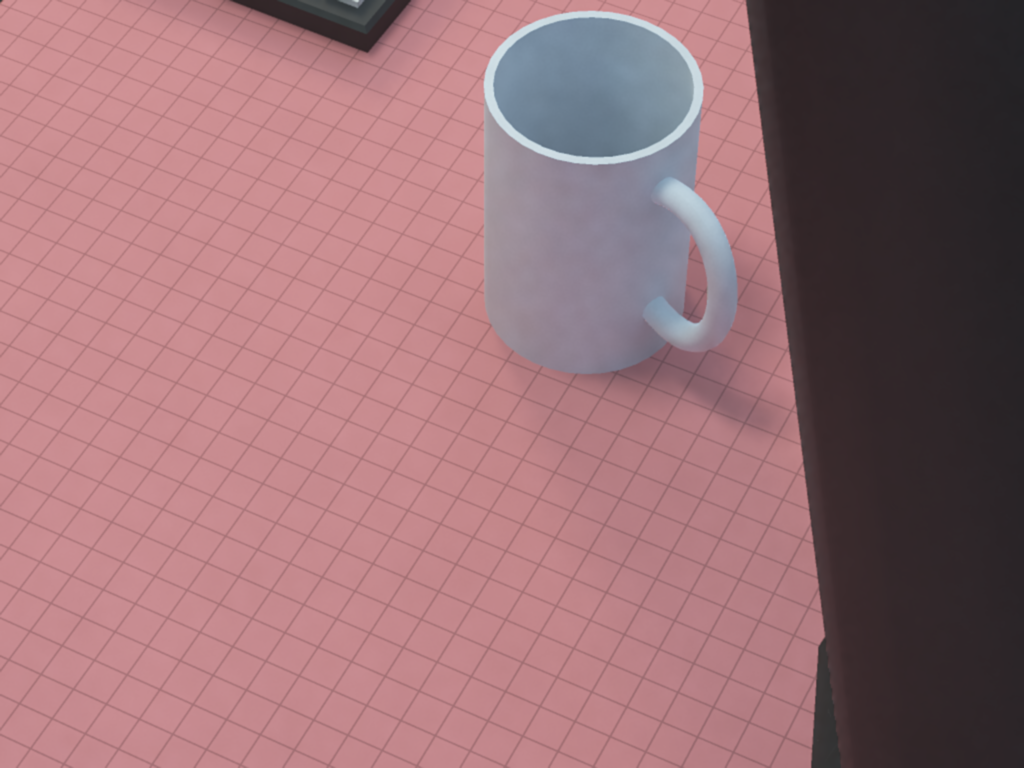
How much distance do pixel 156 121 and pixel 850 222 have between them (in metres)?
0.573

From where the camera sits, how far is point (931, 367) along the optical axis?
46.7 cm

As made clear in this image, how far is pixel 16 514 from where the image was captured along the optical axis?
0.862 metres

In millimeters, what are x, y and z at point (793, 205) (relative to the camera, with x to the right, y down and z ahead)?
(51, -32, 462)

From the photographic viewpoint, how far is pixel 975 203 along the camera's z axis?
432 millimetres

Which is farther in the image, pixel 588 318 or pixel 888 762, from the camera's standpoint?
pixel 588 318

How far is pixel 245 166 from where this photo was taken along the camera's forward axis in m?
0.967

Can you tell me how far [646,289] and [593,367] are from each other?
0.129 feet

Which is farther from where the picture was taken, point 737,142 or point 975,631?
point 737,142

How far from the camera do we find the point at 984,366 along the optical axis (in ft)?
1.521

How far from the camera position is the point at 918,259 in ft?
1.464

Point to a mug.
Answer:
(600, 219)

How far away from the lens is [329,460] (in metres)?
0.878

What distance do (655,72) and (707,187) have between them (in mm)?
96

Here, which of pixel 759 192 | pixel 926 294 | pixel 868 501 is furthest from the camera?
pixel 759 192

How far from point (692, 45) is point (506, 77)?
0.544ft

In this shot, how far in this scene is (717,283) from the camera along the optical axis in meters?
0.837

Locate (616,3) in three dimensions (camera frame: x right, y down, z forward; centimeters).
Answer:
(4.2, -15.2, 102.6)
